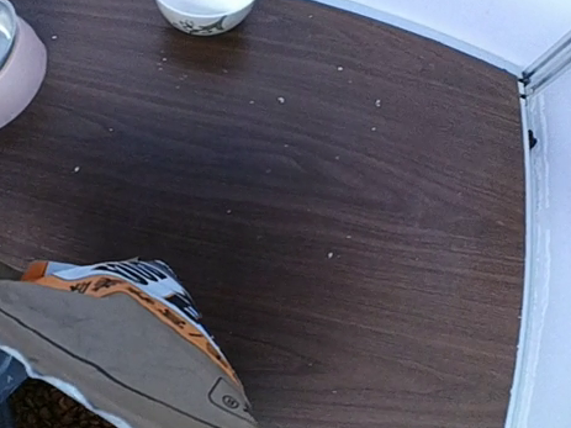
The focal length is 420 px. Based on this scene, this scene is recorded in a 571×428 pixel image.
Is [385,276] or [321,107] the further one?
[321,107]

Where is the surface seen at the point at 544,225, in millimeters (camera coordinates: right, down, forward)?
(341, 13, 480)

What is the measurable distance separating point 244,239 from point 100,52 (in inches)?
10.61

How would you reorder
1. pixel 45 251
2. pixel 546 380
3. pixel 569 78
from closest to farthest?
pixel 45 251 → pixel 546 380 → pixel 569 78

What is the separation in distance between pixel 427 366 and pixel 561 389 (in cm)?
18.1

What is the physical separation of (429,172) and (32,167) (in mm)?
429

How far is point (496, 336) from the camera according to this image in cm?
42.1

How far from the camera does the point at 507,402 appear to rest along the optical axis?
40.5cm

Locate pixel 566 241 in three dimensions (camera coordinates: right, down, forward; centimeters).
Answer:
(35.9, 3.2, 45.2)

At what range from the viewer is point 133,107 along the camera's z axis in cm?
40.9

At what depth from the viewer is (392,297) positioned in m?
0.409

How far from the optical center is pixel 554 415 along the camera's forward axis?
1.236 feet

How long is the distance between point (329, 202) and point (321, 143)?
65 millimetres

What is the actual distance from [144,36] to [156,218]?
0.219 meters

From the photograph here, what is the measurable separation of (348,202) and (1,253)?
354mm

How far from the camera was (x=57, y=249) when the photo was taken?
357mm

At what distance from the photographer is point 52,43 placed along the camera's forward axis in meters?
0.411

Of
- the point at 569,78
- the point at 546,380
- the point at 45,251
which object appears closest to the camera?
the point at 45,251

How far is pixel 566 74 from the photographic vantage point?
0.490 m

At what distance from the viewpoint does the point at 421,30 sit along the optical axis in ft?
1.692

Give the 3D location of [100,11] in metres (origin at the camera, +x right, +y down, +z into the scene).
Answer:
(-0.220, -0.248, 0.433)

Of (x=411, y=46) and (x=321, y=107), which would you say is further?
(x=411, y=46)

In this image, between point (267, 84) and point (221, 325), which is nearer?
point (221, 325)
